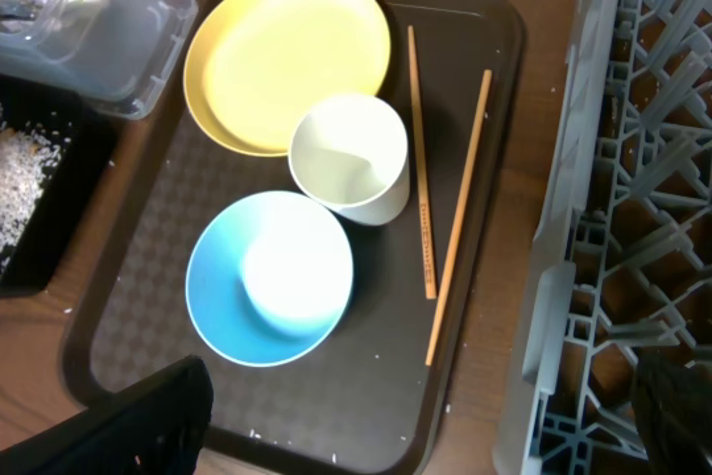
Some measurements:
<question>The black tray seen at (347, 403) to the cup seen at (347, 153), how far? Use inches. Just the number.</question>
<answer>7.3</answer>
<question>how wide the blue bowl is? Use inches. Just the number.</question>
<answer>4.5</answer>
<question>What's the range from the camera to the blue bowl? Use inches. Just the number.</question>
<answer>12.7</answer>
